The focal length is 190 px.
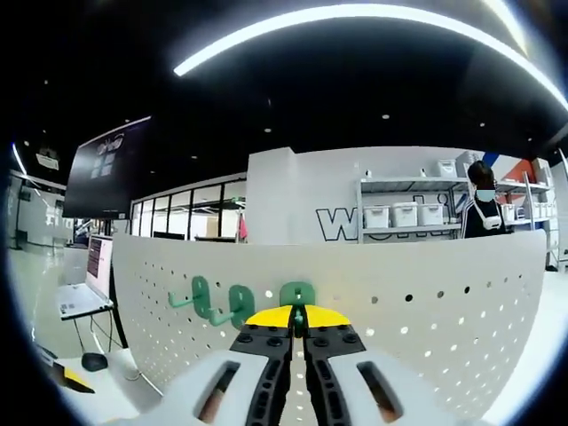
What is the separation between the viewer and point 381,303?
4.32 inches

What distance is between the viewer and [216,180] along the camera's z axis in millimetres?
3835

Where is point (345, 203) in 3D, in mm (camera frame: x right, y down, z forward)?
(708, -194, 2542)

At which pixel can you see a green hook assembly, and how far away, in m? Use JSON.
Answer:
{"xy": [297, 294], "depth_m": 0.122}

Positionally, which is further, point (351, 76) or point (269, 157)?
point (269, 157)

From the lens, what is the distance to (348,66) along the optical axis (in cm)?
146.7

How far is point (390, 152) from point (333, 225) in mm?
1391

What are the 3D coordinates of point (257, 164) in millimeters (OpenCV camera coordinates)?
(-598, -861, 2925)

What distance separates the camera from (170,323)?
17.4 cm

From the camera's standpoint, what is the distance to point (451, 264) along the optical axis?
9.6 cm

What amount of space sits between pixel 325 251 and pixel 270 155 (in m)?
2.974

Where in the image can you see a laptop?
(83, 289)

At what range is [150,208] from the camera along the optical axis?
455.6 cm

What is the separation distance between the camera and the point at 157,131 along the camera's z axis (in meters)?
2.281

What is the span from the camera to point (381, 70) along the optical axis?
1.414m

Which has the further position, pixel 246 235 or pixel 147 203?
pixel 147 203

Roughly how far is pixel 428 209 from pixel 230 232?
3.384 meters

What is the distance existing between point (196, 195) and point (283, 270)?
4.562 m

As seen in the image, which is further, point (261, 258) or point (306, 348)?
point (261, 258)
